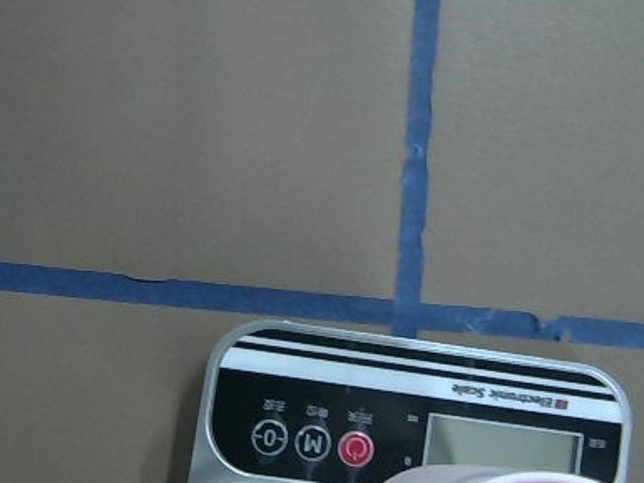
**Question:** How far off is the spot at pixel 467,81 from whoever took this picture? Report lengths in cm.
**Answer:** Around 29.7 cm

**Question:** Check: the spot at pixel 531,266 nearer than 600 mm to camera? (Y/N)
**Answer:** Y

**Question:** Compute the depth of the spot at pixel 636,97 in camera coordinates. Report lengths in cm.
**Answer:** Around 30.5 cm

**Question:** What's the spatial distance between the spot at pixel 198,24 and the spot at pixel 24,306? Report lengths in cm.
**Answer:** Around 12.0 cm

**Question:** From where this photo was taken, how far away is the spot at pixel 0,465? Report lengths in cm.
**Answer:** Around 26.4 cm

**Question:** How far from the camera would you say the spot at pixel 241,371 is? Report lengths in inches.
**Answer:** Around 10.1 in

